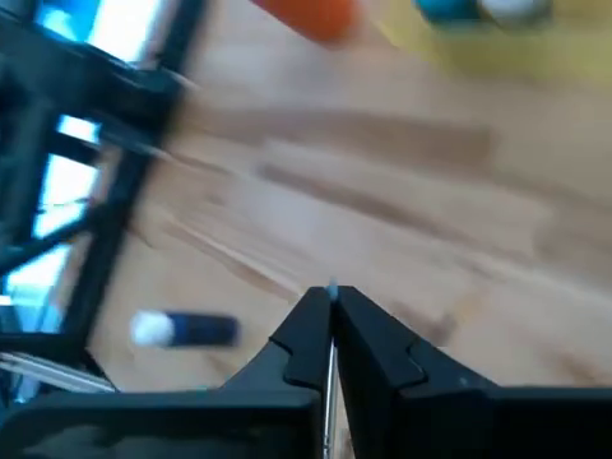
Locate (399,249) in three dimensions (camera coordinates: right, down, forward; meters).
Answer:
(0.072, 0.015, 0.320)

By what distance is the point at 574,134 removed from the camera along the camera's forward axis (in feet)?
0.859

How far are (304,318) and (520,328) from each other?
225 mm

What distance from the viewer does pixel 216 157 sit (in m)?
0.494

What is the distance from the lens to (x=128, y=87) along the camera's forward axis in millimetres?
542

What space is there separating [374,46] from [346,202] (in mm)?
147

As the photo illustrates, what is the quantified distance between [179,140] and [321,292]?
50.5cm

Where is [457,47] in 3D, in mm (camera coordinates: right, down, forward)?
(111, -134, 305)

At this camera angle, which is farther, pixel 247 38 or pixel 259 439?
pixel 247 38

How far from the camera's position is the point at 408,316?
1.000 feet

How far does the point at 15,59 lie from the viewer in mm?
476

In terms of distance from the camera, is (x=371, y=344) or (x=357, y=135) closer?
(x=371, y=344)

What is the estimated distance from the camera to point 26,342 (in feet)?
1.753

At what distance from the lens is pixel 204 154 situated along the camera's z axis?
20.10 inches

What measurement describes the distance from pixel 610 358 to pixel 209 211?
38.7cm

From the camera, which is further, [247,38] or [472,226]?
[247,38]

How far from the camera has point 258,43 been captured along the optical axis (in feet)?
1.604
